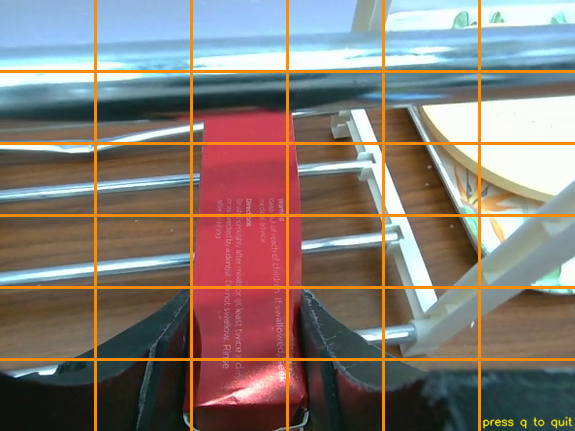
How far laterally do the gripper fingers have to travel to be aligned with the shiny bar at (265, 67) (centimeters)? The left/right displacement of the shiny bar at (265, 67) relative to the tool tip is 0.7 cm to the right.
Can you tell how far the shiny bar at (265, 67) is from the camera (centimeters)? The depth of the shiny bar at (265, 67) is 7.8 cm.
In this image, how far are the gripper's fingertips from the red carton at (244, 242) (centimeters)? Measured from the fingertips, the red carton at (244, 242) is 2.5 cm away.
